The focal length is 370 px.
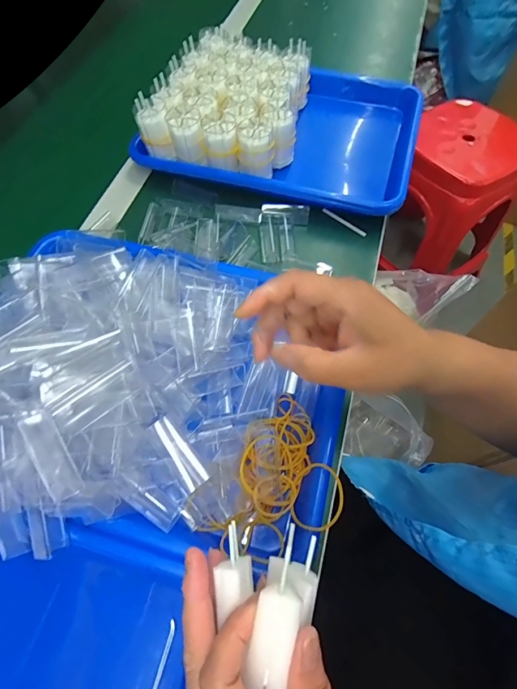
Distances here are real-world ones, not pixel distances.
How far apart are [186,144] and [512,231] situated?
1438 millimetres

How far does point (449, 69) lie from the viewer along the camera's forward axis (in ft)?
4.459

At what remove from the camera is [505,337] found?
2.955ft

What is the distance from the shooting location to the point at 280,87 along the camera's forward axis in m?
0.433

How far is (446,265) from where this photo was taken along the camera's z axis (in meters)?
1.043

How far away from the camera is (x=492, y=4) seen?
1.186 m

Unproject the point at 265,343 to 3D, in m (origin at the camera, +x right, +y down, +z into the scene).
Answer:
(0.004, -0.001, 0.240)

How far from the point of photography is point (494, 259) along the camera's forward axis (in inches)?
49.05

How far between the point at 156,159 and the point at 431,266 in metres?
0.887

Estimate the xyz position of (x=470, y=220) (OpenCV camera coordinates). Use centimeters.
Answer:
(52.1, -30.3, 90.9)

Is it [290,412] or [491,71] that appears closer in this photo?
[290,412]

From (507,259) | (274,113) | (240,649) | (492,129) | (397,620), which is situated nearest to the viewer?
(240,649)

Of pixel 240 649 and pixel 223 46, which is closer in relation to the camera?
pixel 240 649

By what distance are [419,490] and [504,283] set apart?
3.840 ft

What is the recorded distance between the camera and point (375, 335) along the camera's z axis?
0.713ft

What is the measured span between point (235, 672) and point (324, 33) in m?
1.323

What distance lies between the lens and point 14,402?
0.887 ft

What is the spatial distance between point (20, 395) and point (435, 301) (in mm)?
808

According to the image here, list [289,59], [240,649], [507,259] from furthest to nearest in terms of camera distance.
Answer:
[507,259] > [289,59] > [240,649]

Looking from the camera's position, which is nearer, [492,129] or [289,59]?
[289,59]

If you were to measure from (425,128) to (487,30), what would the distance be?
2.114 feet

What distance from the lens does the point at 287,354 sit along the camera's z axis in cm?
22.7

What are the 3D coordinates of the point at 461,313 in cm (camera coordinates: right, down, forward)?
(76.0, -11.7, 138.4)
